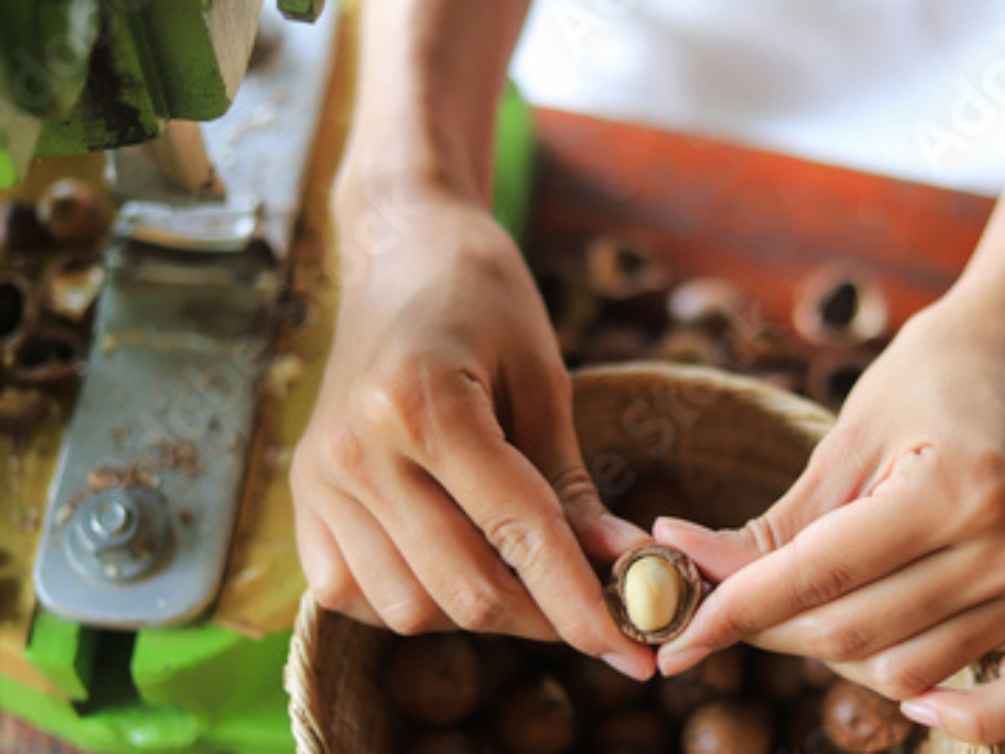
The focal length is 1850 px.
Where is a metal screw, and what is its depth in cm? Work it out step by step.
Position in the image: (119, 535)
Endpoints: (74, 563), (165, 504)
Span in pixels = √((165 - 74)² + (563 - 504)²) = 108 px
Physical span ≈ 2.2 cm
Distance from the camera = focal length × physical span / span in pixels = 1850 × 2.2 / 108 = 37.7 cm
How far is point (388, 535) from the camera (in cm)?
33.8
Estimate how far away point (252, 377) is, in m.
0.400
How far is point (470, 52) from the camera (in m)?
0.394
